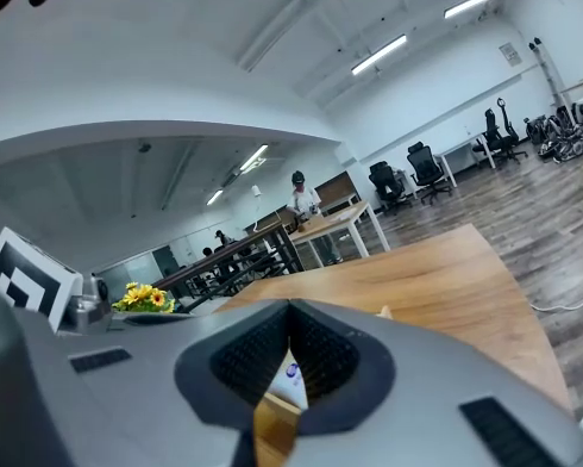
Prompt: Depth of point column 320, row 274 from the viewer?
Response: 0.69 meters.

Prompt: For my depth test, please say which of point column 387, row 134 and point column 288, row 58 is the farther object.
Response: Point column 387, row 134.

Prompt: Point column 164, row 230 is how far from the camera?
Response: 5.57 meters.

